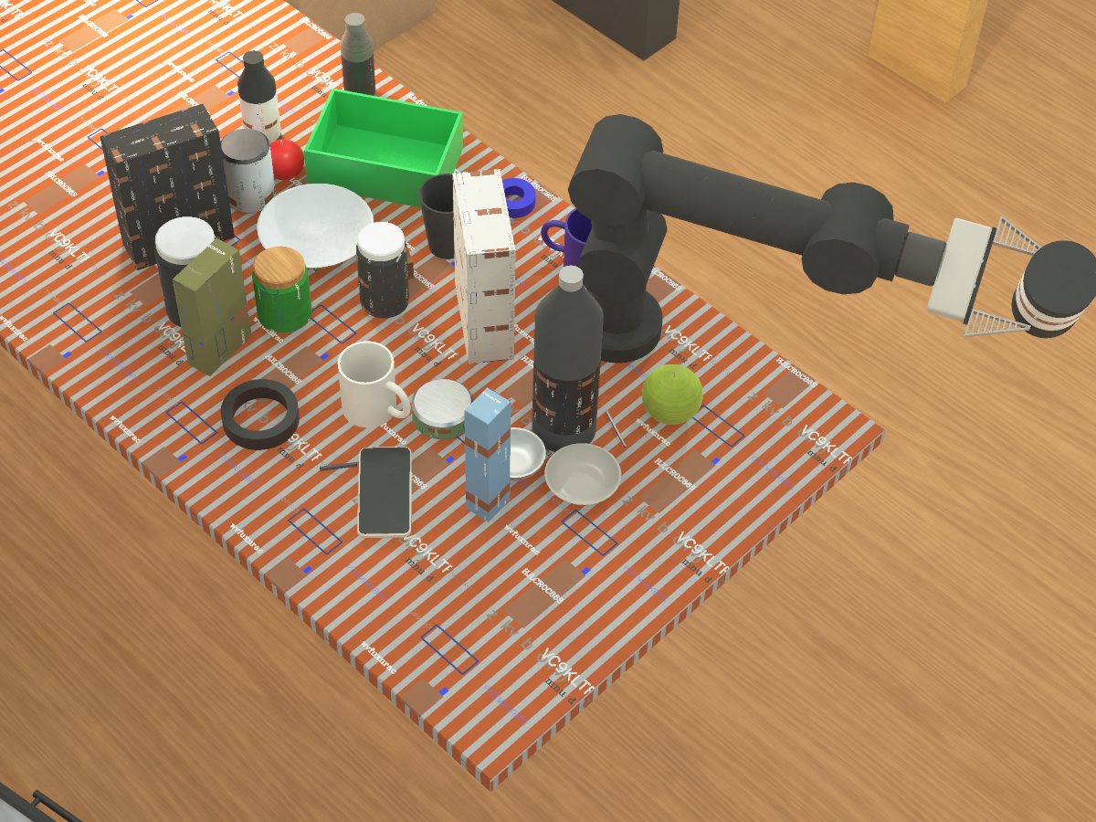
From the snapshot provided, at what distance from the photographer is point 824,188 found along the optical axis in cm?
425.0

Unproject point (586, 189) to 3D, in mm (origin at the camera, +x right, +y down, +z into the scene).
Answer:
(50, -285, 2544)

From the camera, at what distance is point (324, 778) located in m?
3.346

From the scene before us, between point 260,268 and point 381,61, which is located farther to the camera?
point 381,61

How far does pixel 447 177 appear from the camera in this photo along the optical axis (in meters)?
2.857

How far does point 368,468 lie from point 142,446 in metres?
0.311

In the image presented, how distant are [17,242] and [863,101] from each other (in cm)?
217.4

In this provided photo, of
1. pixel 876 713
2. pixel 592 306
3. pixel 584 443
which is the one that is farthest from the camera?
pixel 876 713

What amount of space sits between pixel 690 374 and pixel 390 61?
6.613ft

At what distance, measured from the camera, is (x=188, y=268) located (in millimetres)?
2636

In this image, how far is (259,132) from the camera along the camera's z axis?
289.7 centimetres

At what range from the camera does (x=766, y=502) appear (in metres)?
2.636

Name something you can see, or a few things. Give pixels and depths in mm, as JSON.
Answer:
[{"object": "bottle", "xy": [566, 363], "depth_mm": 2531}]

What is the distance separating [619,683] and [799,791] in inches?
14.37

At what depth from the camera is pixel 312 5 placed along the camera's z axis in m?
4.238

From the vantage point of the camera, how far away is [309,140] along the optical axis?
2.942 m

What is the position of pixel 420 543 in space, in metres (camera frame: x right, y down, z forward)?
(-0.167, 0.174, 2.582)

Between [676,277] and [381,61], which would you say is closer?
[676,277]
